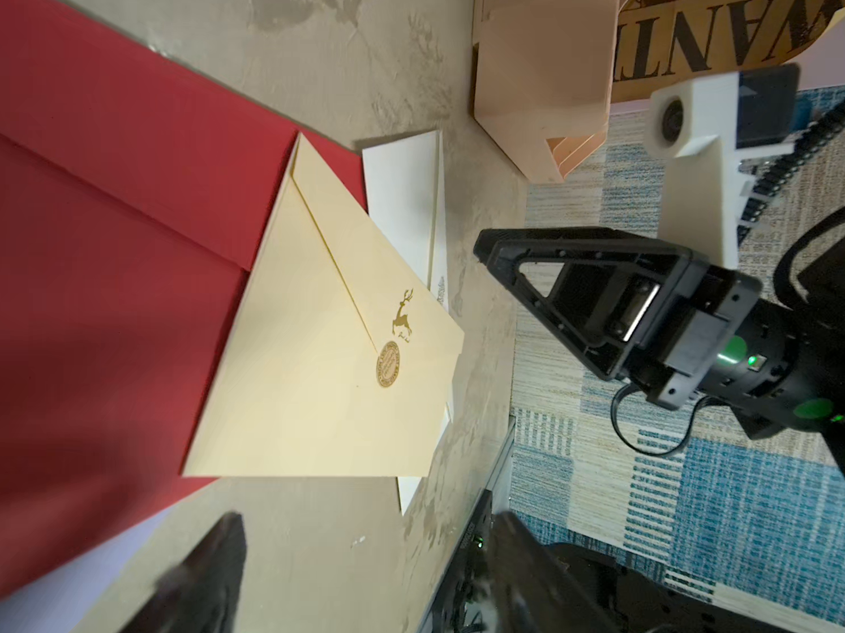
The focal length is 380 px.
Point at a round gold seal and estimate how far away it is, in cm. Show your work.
Location: (388, 361)
Opposite edges: (385, 387), (390, 341)
Span in pixels = √((390 - 385)² + (387 - 341)²) = 46 px
Real span ≈ 2.5 cm
Distance from the camera = focal length × real span / span in pixels = 380 × 2.5 / 46 = 20.7 cm
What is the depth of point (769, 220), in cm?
48.6
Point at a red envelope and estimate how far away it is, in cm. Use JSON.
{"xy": [64, 179], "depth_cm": 7.9}
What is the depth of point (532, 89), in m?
0.278
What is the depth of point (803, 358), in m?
0.189
